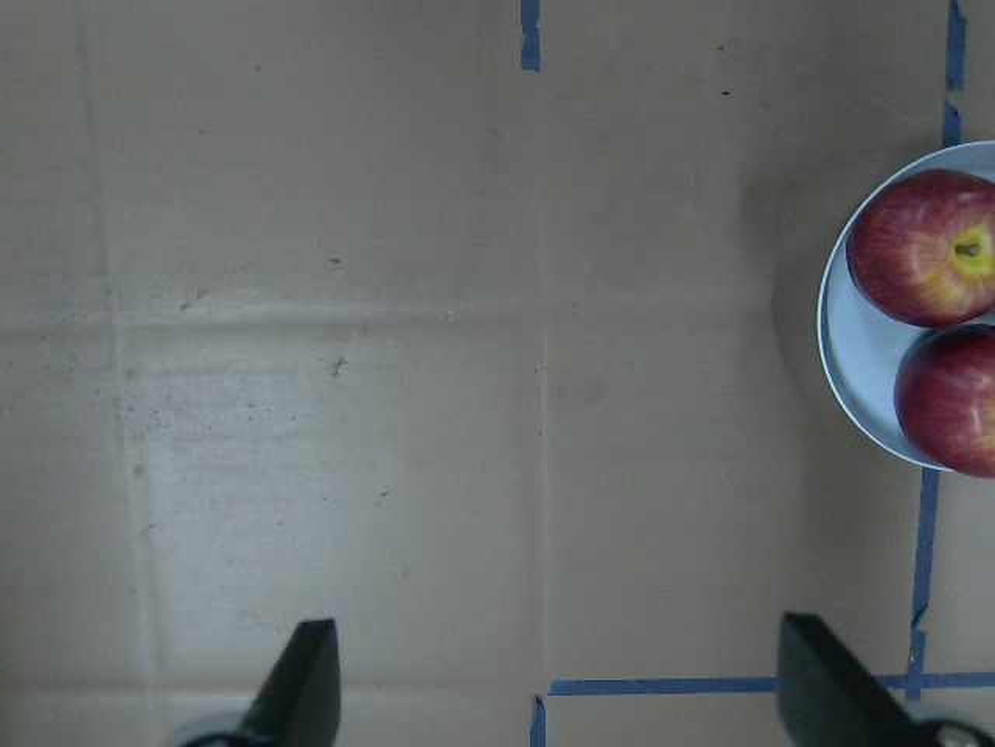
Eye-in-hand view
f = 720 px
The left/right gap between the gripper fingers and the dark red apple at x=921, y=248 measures 18.5 cm right.
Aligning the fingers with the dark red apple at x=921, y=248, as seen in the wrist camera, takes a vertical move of 9.9 cm up.
